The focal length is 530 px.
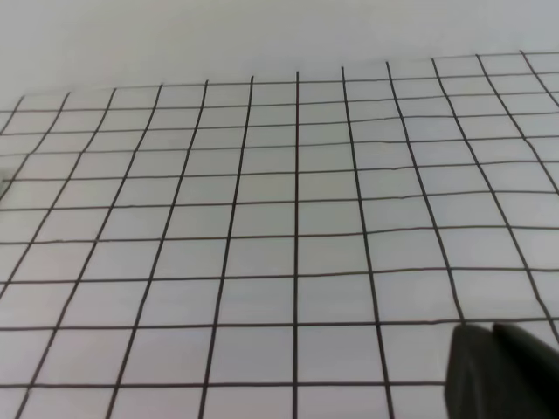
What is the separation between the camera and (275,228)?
15.22 inches

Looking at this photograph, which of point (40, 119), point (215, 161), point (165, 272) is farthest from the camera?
point (40, 119)

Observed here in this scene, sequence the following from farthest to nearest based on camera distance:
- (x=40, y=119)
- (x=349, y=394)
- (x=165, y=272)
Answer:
(x=40, y=119), (x=165, y=272), (x=349, y=394)

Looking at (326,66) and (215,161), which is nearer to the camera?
(215,161)

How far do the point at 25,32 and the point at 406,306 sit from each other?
1.478ft

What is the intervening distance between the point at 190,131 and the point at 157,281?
7.60 inches

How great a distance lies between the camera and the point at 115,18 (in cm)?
52.2

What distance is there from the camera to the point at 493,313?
0.315 meters

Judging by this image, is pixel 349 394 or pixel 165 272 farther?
pixel 165 272

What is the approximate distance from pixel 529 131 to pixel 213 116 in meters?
0.285

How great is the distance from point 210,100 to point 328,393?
0.347 metres

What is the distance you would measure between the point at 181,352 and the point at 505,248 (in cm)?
22.1

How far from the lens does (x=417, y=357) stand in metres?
0.295

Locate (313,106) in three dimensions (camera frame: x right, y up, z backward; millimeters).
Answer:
(42, 116, -521)

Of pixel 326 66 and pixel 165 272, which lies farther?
pixel 326 66

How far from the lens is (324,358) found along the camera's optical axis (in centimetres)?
29.8

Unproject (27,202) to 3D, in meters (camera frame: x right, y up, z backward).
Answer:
(-0.193, 0.019, -0.425)

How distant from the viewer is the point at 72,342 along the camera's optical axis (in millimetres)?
316

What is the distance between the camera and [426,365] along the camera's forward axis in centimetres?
29.1

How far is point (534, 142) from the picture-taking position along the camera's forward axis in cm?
44.9

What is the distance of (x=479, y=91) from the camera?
51.9 cm

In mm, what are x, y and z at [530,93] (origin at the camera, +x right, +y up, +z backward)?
(247, 125, -509)

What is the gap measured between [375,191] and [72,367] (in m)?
0.247
